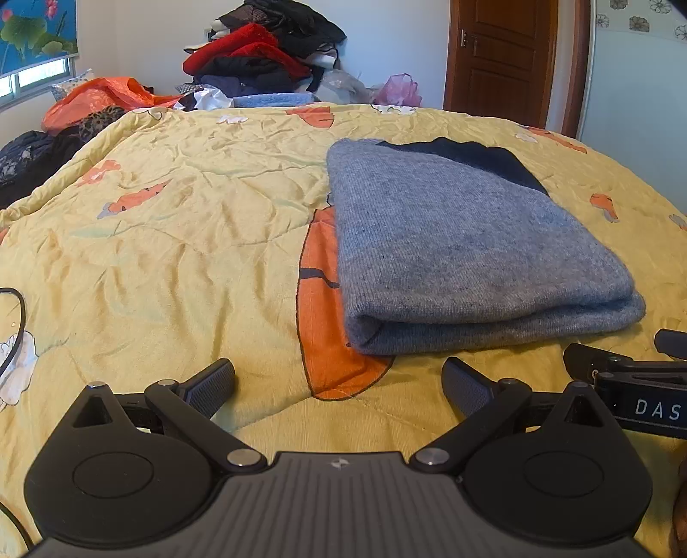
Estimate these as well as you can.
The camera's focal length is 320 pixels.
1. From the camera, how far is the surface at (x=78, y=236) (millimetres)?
Its depth is about 235mm.
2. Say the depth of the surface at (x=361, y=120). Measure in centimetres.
Roughly 52.5cm.
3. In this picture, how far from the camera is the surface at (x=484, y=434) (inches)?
I'd estimate 2.6in.
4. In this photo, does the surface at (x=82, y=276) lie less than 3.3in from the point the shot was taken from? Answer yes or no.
no
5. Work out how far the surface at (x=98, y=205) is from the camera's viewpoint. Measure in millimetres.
Approximately 286mm.
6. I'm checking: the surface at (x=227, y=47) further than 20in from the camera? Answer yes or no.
yes
